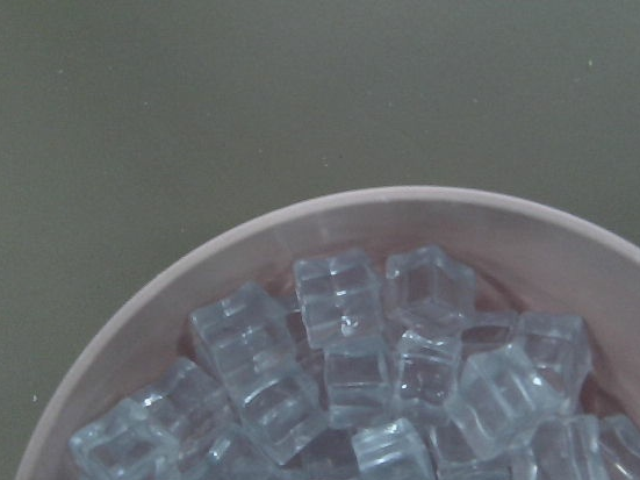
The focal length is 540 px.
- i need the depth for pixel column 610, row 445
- 16.3 centimetres
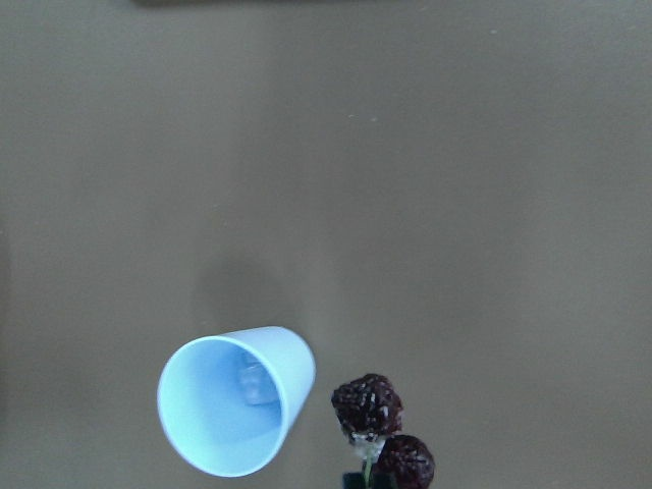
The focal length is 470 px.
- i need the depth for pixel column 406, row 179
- 30.2 centimetres
